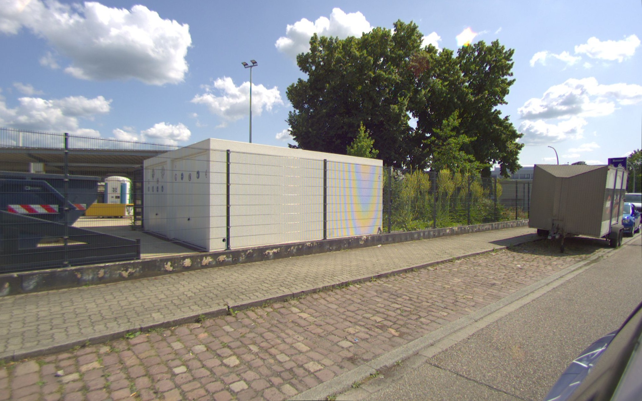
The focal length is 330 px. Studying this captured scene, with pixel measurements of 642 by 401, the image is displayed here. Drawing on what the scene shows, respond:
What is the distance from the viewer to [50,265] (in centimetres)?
489

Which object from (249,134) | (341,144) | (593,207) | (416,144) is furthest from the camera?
(416,144)

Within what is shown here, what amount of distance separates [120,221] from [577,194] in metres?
17.9

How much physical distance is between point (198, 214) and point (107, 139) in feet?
10.7

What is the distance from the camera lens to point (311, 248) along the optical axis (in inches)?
301

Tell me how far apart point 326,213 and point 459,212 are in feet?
28.3

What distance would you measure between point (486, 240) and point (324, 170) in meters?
5.73

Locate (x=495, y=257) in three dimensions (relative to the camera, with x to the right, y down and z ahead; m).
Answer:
(4.53, 1.49, 8.39)

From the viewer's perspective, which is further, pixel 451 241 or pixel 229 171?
pixel 451 241

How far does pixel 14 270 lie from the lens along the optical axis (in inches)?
182

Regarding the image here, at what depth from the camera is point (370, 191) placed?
1065 centimetres

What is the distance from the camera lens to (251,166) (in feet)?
25.9

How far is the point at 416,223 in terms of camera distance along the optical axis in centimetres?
1212

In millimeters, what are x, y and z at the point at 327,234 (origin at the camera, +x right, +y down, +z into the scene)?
(318, 1046, 9465)

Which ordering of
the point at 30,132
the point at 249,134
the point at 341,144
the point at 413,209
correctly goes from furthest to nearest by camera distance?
the point at 341,144 > the point at 249,134 > the point at 413,209 > the point at 30,132

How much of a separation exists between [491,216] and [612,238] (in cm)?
542

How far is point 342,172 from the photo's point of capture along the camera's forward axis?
9.86 m

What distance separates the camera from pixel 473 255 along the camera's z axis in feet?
27.5

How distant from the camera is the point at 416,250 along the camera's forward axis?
27.9 feet

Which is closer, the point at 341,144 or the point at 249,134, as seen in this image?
the point at 249,134

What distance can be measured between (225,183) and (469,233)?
924 cm

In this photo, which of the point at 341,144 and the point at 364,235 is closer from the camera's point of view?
the point at 364,235

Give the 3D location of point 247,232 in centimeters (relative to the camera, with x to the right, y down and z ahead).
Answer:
(-163, 82, 782)
